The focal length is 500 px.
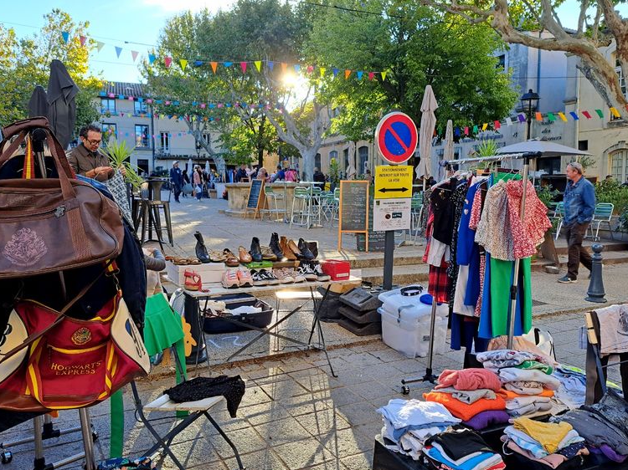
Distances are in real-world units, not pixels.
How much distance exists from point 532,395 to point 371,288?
131 inches

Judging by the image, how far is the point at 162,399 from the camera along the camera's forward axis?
9.08ft

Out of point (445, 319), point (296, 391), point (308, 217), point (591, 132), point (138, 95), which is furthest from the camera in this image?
point (138, 95)

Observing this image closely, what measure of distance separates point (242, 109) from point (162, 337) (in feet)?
88.4

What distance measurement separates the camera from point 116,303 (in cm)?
196

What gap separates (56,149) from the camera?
183 cm

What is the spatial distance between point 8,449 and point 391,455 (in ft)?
7.89

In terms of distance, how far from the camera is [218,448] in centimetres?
318

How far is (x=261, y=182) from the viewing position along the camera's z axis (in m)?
15.0

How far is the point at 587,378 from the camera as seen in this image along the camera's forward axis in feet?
10.2

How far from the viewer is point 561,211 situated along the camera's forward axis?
11.8 m

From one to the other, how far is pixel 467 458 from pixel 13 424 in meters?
2.06

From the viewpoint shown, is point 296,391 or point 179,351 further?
point 296,391

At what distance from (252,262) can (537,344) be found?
2.65 metres

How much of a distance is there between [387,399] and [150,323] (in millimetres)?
1923

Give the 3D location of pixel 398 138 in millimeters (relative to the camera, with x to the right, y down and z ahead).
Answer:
(999, -1149, 5925)

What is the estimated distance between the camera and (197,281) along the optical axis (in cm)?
428

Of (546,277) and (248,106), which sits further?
(248,106)

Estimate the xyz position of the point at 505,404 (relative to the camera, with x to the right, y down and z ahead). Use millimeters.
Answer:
(1086, 962, 2842)

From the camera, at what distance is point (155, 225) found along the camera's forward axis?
881 centimetres

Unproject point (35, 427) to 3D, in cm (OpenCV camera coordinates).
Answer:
(-147, 102, 264)

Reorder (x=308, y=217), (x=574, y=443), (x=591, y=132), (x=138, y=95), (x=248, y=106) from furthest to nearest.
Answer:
1. (x=138, y=95)
2. (x=248, y=106)
3. (x=591, y=132)
4. (x=308, y=217)
5. (x=574, y=443)
